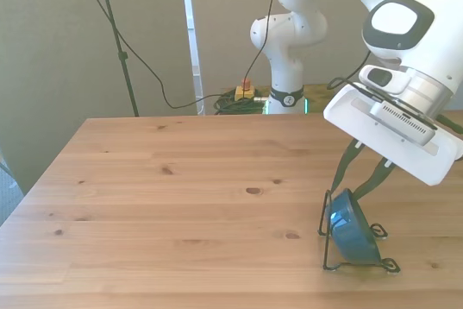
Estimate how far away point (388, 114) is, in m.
0.50
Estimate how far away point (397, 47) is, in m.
0.49
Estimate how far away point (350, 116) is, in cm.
51.7
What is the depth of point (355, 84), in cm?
50.6
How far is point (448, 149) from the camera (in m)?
0.48
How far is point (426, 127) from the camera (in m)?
0.48
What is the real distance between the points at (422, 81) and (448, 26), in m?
0.08
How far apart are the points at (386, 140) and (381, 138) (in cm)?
0.8
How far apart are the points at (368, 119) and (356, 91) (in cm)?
4.6
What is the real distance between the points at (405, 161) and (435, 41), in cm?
17.2
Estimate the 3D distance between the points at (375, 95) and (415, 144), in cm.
9.2
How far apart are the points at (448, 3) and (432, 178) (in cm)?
24.4
